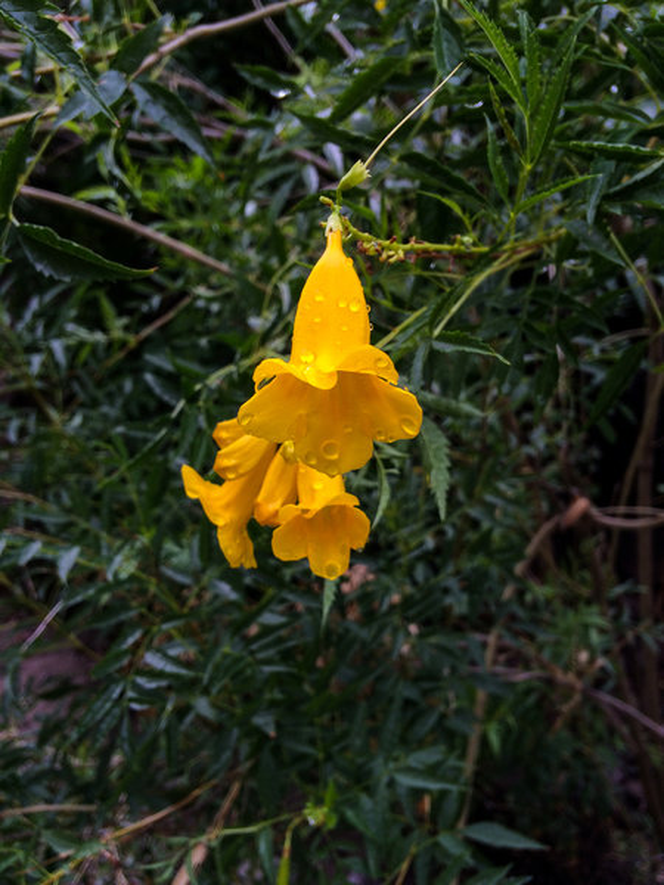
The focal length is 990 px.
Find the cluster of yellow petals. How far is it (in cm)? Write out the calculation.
Location: (309, 431)
Opposite edges: (250, 567), (338, 230)
Size in the image = sqrt((338 - 250)**2 + (567 - 230)**2) = 348 px
Physical size ~ 6.9 cm
Distance = focal length * physical size / size in the image = 990 * 6.9 / 348 = 19.6 cm
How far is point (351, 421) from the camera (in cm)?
19.5
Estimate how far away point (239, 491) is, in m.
0.225
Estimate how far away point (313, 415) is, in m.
0.193
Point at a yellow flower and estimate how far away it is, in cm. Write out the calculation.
Location: (332, 378)
Opposite edges: (329, 475), (335, 230)
Size in the image = sqrt((335 - 329)**2 + (475 - 230)**2) = 245 px
Physical size ~ 4.8 cm
Distance = focal length * physical size / size in the image = 990 * 4.8 / 245 = 19.4 cm
